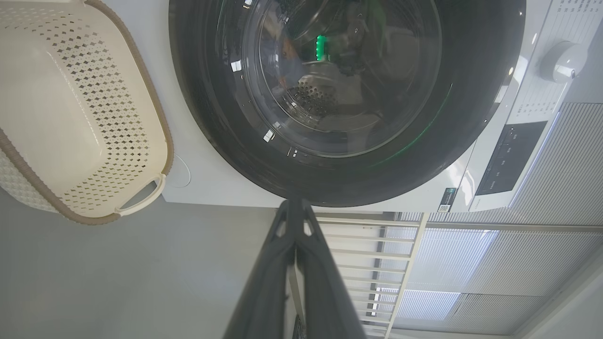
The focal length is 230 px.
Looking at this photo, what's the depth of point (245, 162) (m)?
0.401 m.
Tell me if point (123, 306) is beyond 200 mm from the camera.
Yes.
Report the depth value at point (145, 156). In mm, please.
435 mm.
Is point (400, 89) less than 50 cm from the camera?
Yes.
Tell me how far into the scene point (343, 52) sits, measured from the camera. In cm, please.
36.1 cm.
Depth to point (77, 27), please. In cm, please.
31.3 cm.
